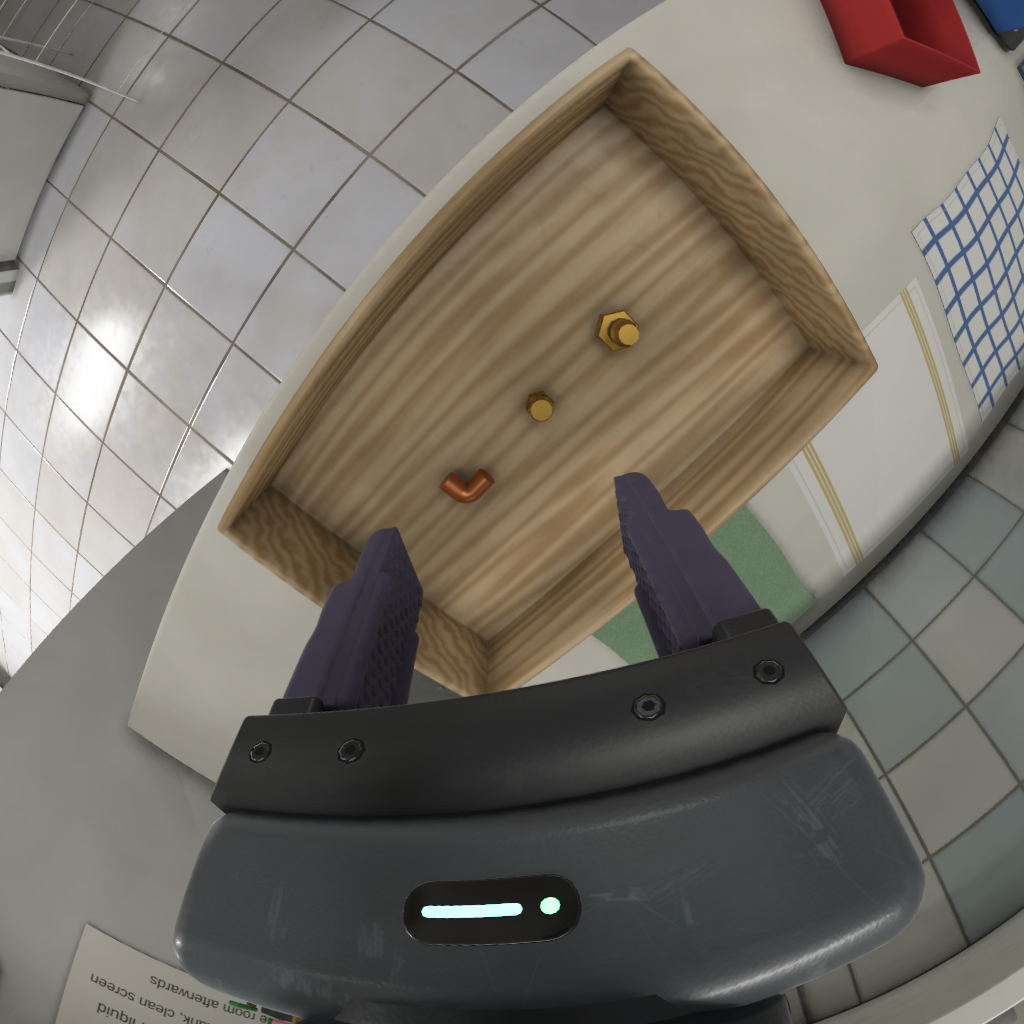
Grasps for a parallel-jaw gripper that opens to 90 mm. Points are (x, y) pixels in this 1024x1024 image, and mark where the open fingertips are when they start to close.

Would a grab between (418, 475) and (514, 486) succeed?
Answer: Yes

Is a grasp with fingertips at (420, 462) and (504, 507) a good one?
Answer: Yes

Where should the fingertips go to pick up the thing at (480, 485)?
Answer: [[428, 474], [504, 486]]

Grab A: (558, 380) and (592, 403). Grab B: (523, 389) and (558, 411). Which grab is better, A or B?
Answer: B

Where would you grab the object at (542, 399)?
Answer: [[511, 411], [564, 394]]

